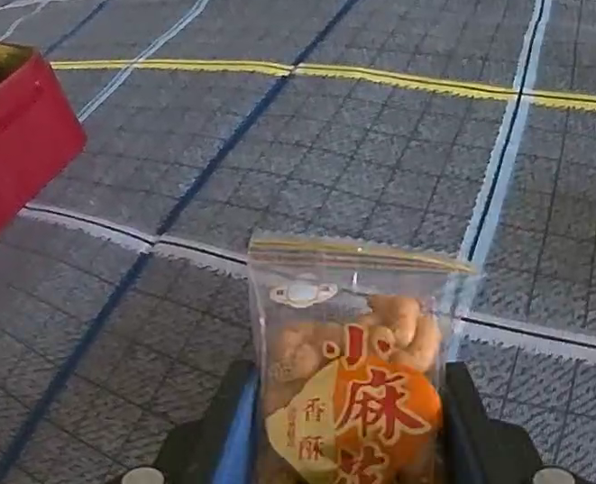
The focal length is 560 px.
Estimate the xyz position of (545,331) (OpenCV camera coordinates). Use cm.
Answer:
(6.6, 2.4, 13.7)

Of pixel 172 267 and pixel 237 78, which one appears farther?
pixel 237 78

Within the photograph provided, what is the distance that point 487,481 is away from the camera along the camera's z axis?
7.8 cm

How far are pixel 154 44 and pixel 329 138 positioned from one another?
0.526ft

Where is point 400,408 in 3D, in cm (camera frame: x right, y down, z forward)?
(1.9, 3.2, 10.3)

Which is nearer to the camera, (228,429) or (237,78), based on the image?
(228,429)

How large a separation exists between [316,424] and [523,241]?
91mm

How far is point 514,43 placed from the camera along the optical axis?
0.23 meters

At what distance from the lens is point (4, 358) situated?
0.17 m

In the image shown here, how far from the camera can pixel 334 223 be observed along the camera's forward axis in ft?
0.59

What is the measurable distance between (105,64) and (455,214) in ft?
0.77

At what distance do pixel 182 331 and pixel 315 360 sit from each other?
0.06 m

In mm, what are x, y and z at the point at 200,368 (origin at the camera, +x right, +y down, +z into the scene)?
(-28, 36, 153)

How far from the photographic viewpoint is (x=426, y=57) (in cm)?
23.6

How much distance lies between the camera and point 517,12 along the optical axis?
25.0cm

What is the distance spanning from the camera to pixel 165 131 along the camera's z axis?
0.783 ft

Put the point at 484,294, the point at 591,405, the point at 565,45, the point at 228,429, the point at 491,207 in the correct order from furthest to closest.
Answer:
the point at 565,45
the point at 491,207
the point at 484,294
the point at 591,405
the point at 228,429

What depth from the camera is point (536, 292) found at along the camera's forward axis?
5.74 inches

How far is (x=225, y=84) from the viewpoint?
0.25 metres

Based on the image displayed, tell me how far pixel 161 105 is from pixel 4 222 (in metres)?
0.09

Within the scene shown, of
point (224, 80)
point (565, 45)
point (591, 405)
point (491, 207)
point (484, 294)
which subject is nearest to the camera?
point (591, 405)

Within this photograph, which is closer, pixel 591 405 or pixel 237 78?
pixel 591 405

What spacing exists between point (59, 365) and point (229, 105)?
0.13m
